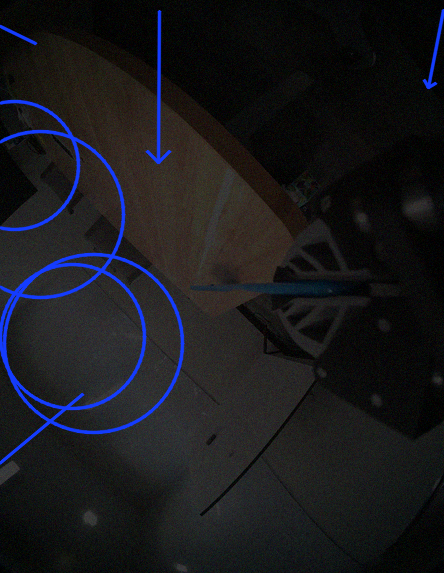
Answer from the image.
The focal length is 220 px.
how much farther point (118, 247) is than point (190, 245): 88 cm
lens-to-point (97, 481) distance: 219 cm
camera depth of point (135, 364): 268 cm
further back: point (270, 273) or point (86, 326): point (86, 326)
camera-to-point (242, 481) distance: 165 cm
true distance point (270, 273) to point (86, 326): 297 cm
